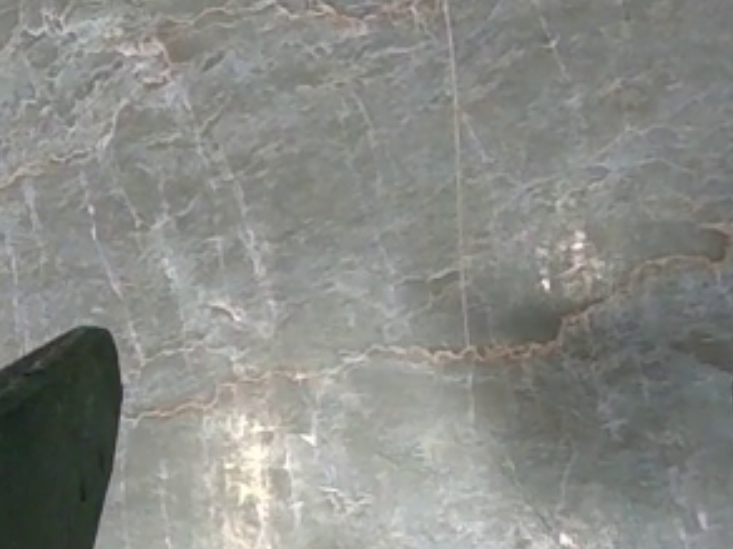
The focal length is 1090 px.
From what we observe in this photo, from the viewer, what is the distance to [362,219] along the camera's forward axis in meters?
0.193

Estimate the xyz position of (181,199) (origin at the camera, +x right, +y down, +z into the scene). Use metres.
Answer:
(-0.036, -0.015, 0.216)

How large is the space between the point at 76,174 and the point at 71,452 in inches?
4.37

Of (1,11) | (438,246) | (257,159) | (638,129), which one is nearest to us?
(638,129)

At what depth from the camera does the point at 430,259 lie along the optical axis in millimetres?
185

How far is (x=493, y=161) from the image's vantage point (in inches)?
7.01

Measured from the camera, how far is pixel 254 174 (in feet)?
0.674

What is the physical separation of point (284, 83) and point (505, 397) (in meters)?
0.071

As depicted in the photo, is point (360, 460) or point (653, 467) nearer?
point (653, 467)

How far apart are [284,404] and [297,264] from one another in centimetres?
2.6

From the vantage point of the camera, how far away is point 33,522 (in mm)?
120

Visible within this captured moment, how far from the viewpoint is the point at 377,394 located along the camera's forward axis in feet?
0.632

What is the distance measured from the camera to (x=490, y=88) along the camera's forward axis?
177mm

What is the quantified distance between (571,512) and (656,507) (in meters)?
0.014

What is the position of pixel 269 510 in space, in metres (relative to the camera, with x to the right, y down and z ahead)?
(-0.018, 0.044, 0.207)

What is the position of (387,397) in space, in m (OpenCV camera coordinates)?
(0.004, 0.021, 0.191)

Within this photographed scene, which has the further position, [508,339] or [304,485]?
[304,485]

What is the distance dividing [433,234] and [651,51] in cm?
4.8

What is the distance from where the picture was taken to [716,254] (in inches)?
6.25

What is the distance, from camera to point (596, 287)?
16.9cm

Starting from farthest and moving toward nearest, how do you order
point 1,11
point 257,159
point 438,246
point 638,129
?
point 1,11 → point 257,159 → point 438,246 → point 638,129

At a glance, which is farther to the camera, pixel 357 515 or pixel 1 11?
pixel 1 11
